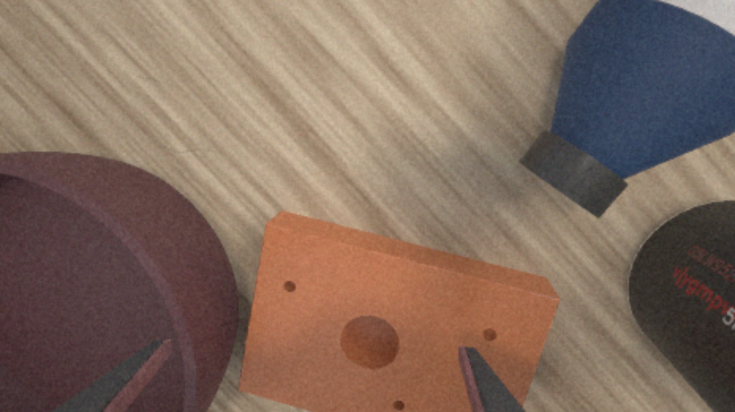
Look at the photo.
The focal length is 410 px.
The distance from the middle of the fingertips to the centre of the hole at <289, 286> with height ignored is 19 millimeters.
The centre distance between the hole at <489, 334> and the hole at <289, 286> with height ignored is 79 millimeters.
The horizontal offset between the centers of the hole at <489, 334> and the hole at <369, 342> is 46 millimeters.
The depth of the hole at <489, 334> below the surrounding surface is 4 millimeters.
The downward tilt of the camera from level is 72°.
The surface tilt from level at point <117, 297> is 0°.
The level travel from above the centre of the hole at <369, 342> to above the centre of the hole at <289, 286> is 38 millimeters.
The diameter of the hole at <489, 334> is 5 millimeters.
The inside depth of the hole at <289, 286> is 6 millimeters.
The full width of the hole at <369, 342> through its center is 23 millimeters.
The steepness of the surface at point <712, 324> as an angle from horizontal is 90°.
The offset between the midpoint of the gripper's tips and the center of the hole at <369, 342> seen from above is 19 millimeters.
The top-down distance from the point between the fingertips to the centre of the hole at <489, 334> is 61 millimeters.
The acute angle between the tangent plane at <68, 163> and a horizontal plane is 85°.
